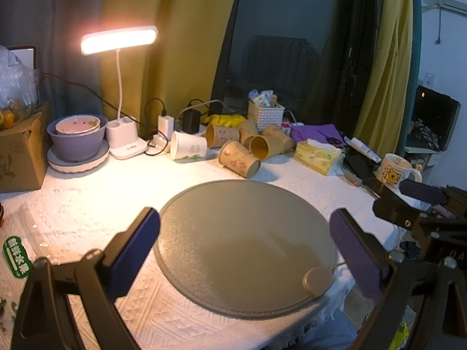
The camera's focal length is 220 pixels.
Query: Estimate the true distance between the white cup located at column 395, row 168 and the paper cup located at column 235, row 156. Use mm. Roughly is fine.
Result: Close to 445 mm.
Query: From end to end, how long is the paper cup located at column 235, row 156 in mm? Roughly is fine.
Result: Somewhere around 100 mm.
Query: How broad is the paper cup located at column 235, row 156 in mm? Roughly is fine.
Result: Somewhere near 60 mm.
